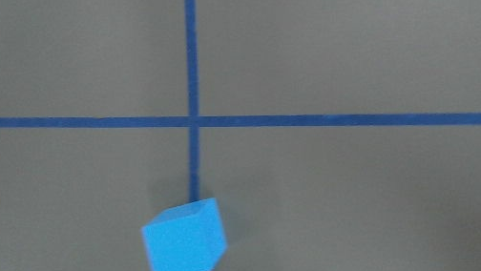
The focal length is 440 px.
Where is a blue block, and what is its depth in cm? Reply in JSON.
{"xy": [185, 242], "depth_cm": 34.6}
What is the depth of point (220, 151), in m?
0.402
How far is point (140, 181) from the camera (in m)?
0.417
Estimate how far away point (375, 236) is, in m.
0.379
